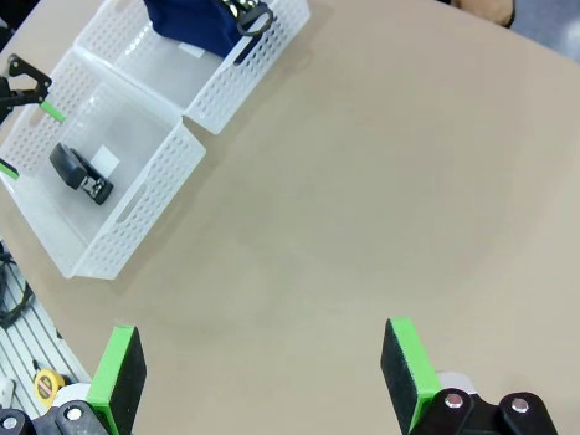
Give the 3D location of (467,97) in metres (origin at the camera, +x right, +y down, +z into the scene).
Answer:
(0.180, -0.119, 0.421)

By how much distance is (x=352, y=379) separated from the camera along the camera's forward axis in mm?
382

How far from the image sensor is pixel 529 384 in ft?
1.068

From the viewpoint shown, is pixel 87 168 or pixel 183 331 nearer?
pixel 183 331

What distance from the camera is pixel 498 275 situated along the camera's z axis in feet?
1.194

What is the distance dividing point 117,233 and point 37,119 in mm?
281

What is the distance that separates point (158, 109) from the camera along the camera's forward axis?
0.508 metres

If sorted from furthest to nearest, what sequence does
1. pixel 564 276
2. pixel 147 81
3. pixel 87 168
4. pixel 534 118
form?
pixel 147 81 > pixel 87 168 > pixel 534 118 > pixel 564 276

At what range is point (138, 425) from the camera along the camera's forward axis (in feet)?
1.444

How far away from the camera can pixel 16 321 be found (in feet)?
2.428

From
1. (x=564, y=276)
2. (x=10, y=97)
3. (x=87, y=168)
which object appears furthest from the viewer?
(x=87, y=168)

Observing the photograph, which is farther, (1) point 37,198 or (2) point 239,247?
(1) point 37,198

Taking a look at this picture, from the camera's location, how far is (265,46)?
485 mm

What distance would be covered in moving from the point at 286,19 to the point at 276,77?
7.0 centimetres

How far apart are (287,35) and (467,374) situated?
411 mm

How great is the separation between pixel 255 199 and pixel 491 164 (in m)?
0.241

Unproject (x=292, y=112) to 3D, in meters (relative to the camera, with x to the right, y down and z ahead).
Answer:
(0.003, -0.116, 0.490)

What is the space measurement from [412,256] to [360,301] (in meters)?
0.062

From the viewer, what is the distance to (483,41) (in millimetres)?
431

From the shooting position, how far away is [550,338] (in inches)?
13.00

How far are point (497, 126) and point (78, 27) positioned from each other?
0.720 meters

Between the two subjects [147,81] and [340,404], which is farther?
[147,81]

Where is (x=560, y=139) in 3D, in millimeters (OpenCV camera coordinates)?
(259, -71, 374)
